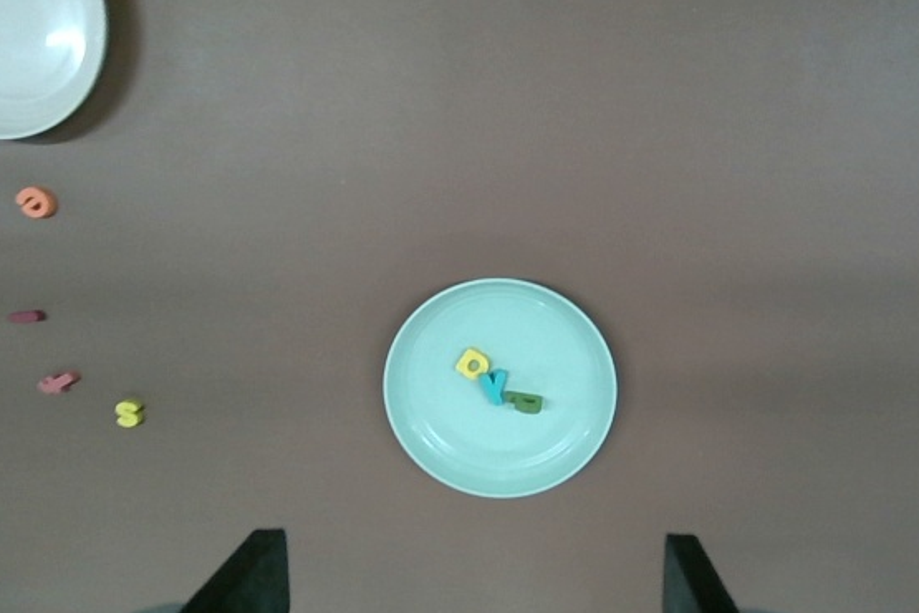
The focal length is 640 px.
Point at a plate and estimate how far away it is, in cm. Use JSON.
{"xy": [481, 448], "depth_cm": 58.3}
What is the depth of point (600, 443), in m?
0.554
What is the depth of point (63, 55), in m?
0.515
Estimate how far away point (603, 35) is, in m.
0.498
